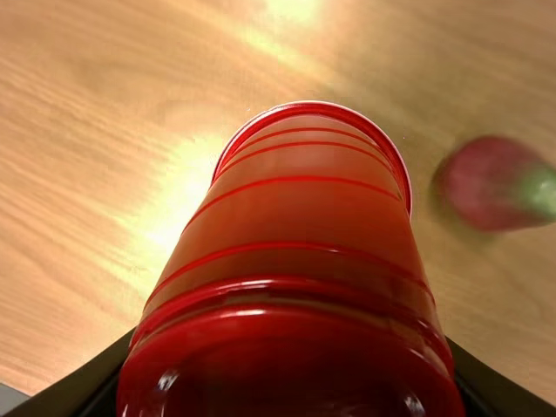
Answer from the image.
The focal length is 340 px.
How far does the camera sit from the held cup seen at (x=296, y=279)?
~5.1 cm

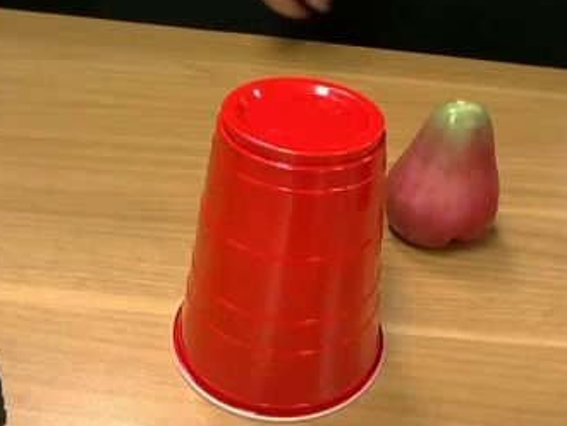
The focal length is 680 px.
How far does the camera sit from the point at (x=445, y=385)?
~29.3 cm

